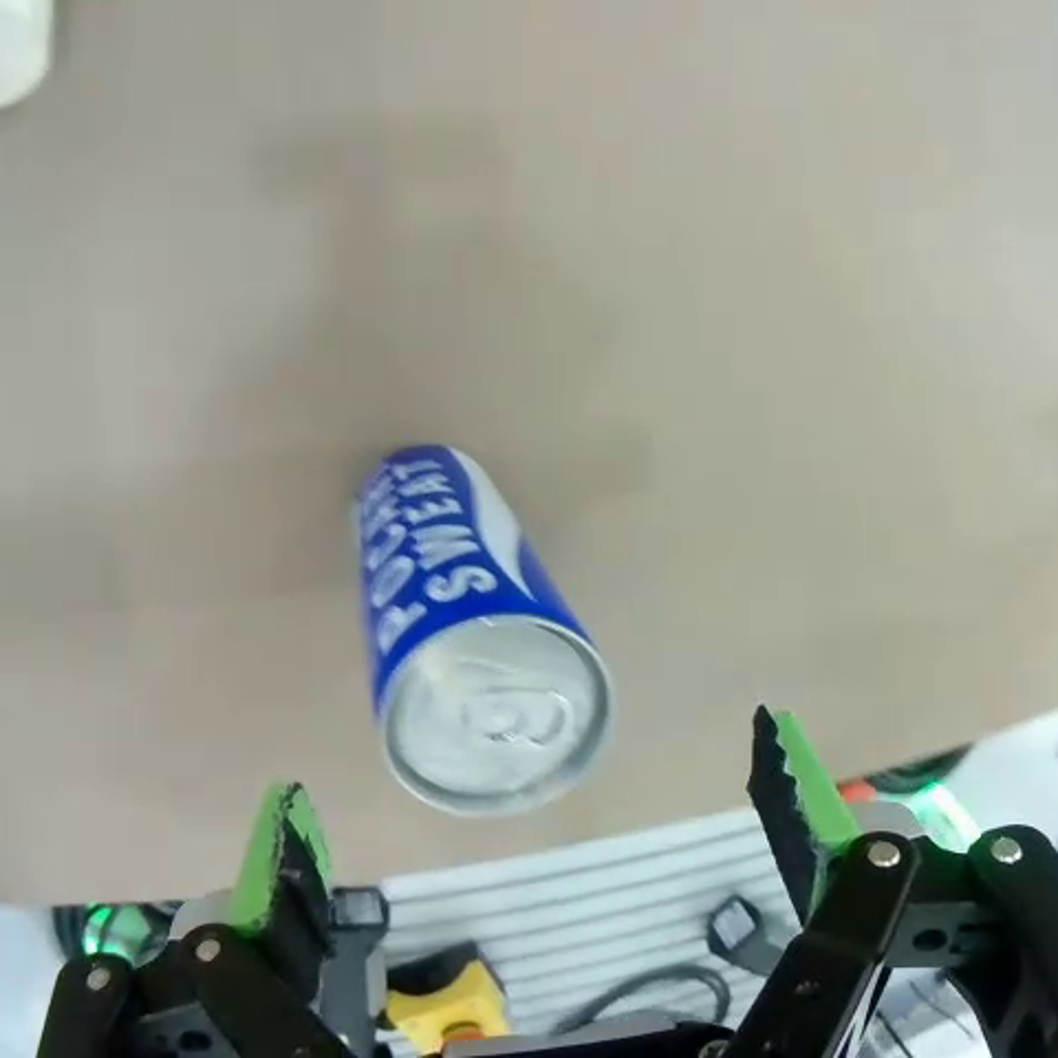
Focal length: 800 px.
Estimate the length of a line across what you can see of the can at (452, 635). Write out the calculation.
Actual size ≈ 4.6 cm
Endpoints: (370, 677), (553, 585)
Apparent size = √((553 - 370)² + (677 - 585)²) = 205 px
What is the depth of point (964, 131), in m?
0.28
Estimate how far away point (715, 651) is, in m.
0.35
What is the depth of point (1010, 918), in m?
0.08
